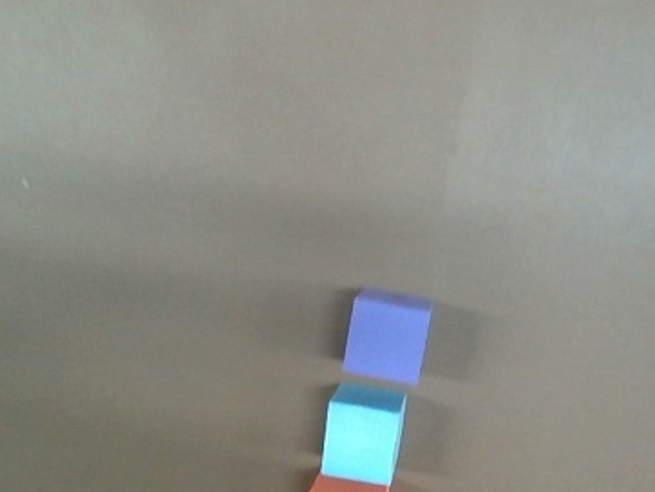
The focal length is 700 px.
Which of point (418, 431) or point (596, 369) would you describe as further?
point (418, 431)

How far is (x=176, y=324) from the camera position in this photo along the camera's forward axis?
0.646 metres

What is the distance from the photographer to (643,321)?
56.1 cm

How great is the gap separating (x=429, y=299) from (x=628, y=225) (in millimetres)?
178

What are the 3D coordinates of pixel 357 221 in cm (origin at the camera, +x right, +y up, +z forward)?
(2.7, 2.1, 60.3)

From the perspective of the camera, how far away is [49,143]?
2.136 ft

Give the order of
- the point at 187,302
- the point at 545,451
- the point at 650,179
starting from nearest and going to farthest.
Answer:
the point at 650,179
the point at 545,451
the point at 187,302

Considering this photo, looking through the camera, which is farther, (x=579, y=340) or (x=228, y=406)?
(x=228, y=406)

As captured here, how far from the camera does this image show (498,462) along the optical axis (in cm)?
59.9

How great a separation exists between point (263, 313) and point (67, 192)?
205mm

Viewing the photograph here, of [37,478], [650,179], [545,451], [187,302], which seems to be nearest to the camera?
[650,179]

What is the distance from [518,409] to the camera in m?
0.591

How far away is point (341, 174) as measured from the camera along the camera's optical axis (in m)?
0.601

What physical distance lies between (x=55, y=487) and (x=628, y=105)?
0.623 metres

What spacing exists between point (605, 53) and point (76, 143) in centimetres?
45.9

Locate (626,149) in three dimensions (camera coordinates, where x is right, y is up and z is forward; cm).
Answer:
(24.5, 7.9, 55.1)

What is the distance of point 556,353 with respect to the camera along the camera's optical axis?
57.9cm

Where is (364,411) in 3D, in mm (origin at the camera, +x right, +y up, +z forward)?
(31, -135, 566)

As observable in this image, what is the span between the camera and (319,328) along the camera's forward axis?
0.620 m

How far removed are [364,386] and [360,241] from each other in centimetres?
12.8

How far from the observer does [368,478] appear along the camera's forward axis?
0.583m

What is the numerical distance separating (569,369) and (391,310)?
0.169 meters

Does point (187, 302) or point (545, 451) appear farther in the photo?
point (187, 302)
